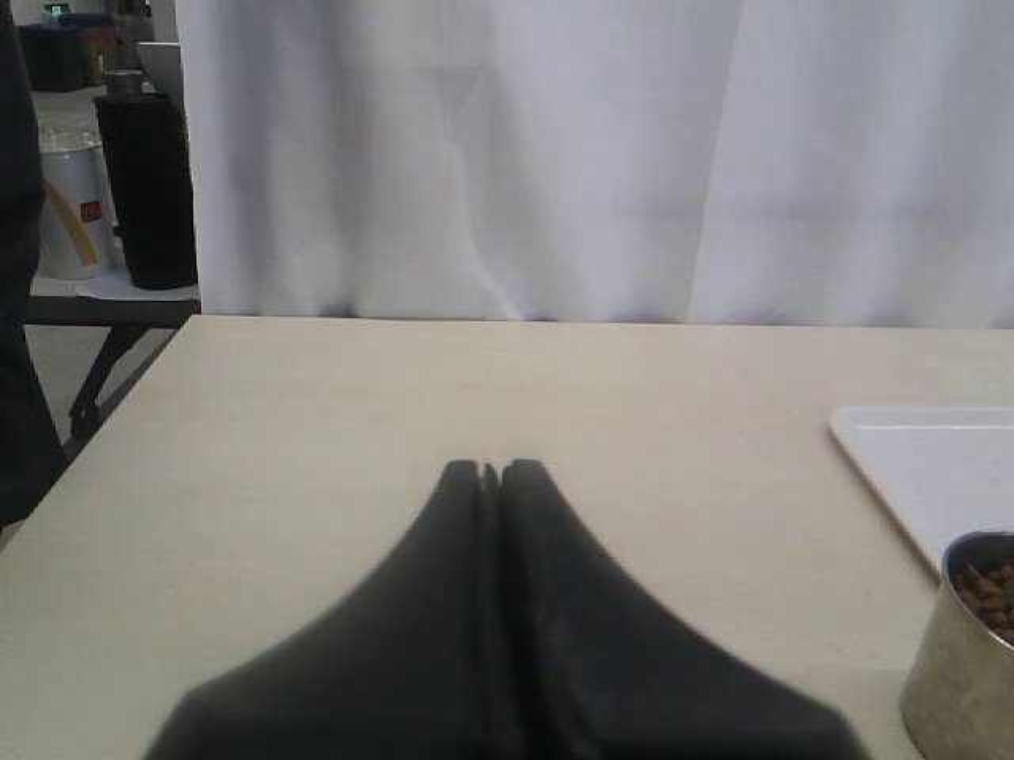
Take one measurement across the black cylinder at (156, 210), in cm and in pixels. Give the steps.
True size: about 19.4 cm
Endpoints: (136, 95), (170, 286)
Size in the image = sqrt((170 - 136)^2 + (286 - 95)^2) = 194 px
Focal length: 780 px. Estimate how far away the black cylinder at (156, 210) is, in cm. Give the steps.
Depth = focal length * true size / size in the image = 780 * 19.4 / 194 = 78.0 cm
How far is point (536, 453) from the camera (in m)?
0.518
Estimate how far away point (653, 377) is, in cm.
61.9
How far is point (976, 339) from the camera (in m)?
0.714
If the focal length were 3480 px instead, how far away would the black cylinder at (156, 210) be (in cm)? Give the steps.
Depth = focal length * true size / size in the image = 3480 * 19.4 / 194 = 348.0 cm
